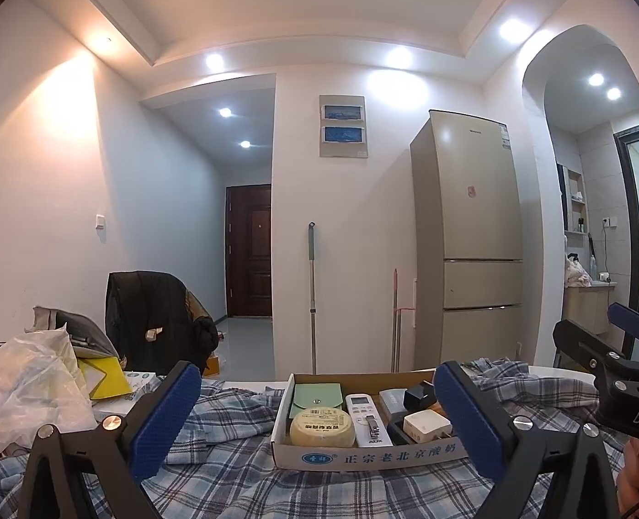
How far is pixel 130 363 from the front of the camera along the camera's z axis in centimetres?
117.8

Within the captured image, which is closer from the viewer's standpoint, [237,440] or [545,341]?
[237,440]

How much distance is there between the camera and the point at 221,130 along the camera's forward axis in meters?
2.906

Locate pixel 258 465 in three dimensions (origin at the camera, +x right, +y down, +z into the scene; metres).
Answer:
(-0.066, 0.222, 0.239)

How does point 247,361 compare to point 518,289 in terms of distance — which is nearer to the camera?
point 518,289

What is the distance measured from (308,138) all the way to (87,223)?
1.638 metres

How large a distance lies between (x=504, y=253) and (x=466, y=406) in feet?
4.997

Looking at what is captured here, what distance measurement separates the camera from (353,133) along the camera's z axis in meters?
1.790

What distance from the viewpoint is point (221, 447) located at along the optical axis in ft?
0.883

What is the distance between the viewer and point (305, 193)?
1794 mm

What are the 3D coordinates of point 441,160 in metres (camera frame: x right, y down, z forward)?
(0.623, -0.521, 1.290)

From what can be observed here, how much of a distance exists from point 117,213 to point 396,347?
87.95 inches

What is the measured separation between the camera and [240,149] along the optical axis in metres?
3.547

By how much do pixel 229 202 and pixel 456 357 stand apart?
13.634 ft

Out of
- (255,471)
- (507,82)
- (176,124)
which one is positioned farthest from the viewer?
(176,124)

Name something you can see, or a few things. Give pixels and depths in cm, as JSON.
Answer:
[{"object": "white charger", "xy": [426, 424], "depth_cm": 27.2}, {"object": "round yellow tin", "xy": [322, 427], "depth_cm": 25.7}, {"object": "mop", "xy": [312, 293], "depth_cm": 176.1}, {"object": "white remote", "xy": [367, 417], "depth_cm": 31.8}, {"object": "green pouch", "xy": [316, 399], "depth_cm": 36.2}, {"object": "shallow cardboard box", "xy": [364, 458], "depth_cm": 23.1}]

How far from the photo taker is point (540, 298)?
1.342 m

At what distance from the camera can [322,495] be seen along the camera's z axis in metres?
0.197
